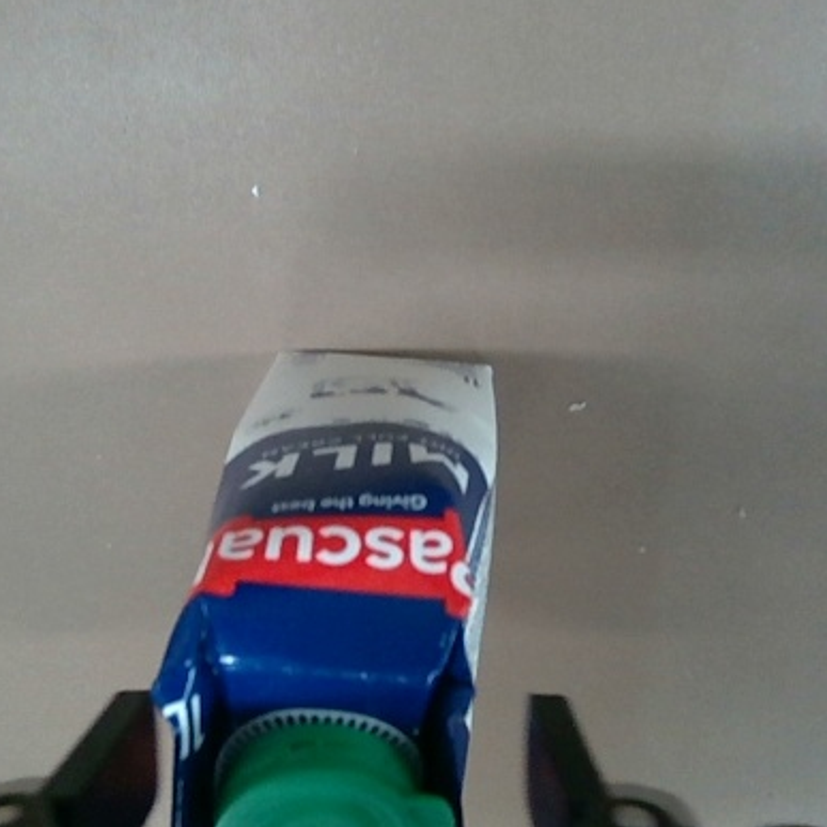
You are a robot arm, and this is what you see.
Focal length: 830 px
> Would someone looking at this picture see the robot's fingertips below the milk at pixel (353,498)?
Yes.
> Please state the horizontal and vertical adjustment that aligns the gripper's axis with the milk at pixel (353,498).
The move is 0.4 cm right and 5.4 cm up.
